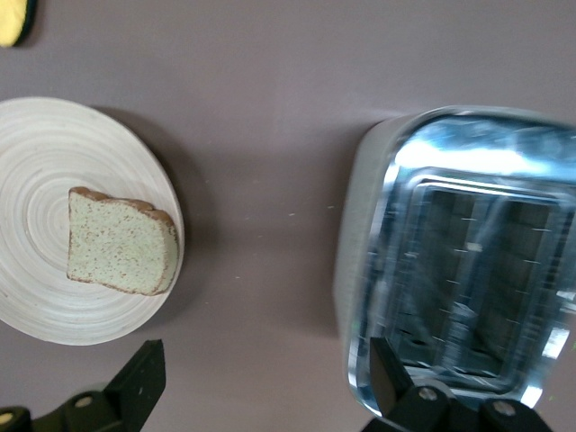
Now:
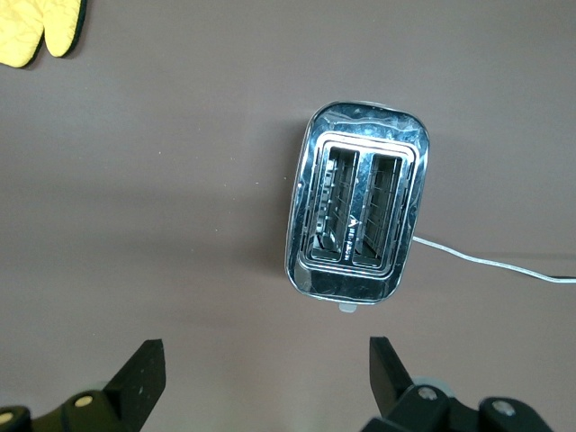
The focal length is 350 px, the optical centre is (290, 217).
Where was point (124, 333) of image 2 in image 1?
hidden
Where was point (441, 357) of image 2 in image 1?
out of view
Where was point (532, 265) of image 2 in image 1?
out of view
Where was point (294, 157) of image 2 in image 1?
[345, 178]
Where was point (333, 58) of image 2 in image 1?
[402, 31]
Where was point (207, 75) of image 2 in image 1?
[218, 63]
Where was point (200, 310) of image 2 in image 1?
[219, 377]
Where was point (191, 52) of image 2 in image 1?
[193, 31]
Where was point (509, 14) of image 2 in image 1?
out of view
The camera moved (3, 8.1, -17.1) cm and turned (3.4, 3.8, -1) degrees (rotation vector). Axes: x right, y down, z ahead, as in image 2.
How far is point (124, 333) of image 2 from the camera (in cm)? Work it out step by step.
In image 1: hidden, so can't triangulate
Estimated depth ≈ 64.1 cm
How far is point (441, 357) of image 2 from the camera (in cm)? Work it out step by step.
In image 1: out of view, so can't triangulate
Estimated depth ≈ 64.8 cm
